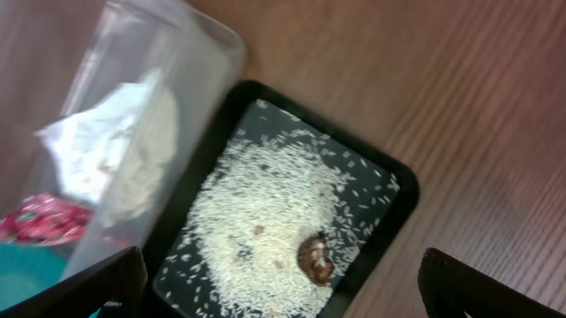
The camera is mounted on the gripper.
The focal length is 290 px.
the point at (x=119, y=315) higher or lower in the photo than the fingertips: Lower.
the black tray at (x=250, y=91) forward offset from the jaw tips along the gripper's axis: 20.7 cm.
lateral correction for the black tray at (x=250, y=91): Left.
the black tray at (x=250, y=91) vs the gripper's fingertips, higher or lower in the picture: Higher.
